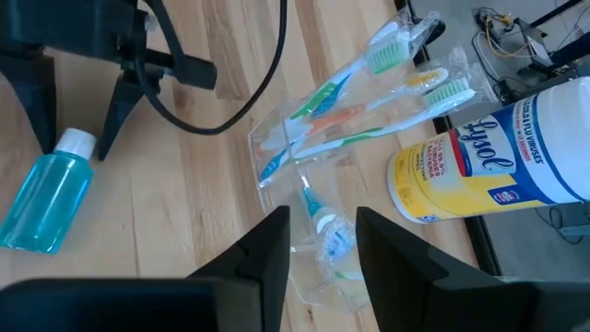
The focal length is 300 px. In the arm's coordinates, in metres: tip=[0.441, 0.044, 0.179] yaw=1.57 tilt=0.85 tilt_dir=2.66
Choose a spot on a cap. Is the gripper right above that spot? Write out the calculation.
Cap: pixel (76, 142)
Spot straight below the gripper: (206, 254)
Offset right in the image ≈ -0.111 m
Offset up in the image ≈ 0.074 m
Image right, in the arm's axes = (cos(yaw), sin(yaw)) = (cos(1.57), sin(1.57)) = (0.001, 1.000)
Image up, in the arm's axes = (-sin(yaw), cos(yaw)) = (-1.000, 0.001)
Move = offset right · image right + offset up · image up = -0.111 · (0.001, 1.000) + 0.074 · (-1.000, 0.001) = (-0.074, -0.111) m
Goal = tip + move = (0.441, 0.044) + (-0.074, -0.111) = (0.367, -0.067) m
Distance to move = √((-0.074)² + (-0.111)²) = 0.133 m
Lined up (within 0.02 m)? 0.133 ≥ 0.02, so no
